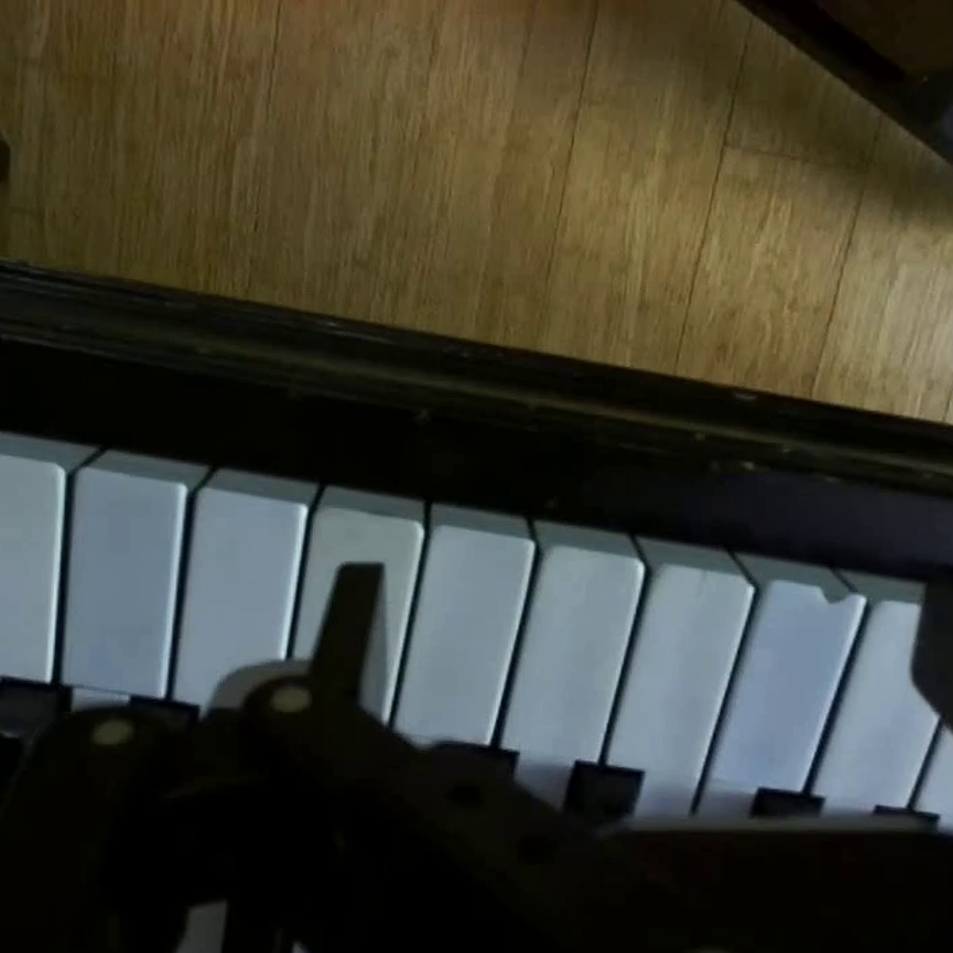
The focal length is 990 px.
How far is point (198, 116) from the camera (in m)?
0.868
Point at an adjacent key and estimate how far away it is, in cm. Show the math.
Location: (696, 608)
Endpoints: (624, 675), (724, 690)
Span in pixels = √((724 - 624)² + (690 - 675)²) = 101 px
Actual span ≈ 2.2 cm
Depth = focal length · actual span / span in pixels = 990 · 2.2 / 101 = 21.6 cm
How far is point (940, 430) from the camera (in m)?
0.243
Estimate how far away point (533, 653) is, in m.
0.206
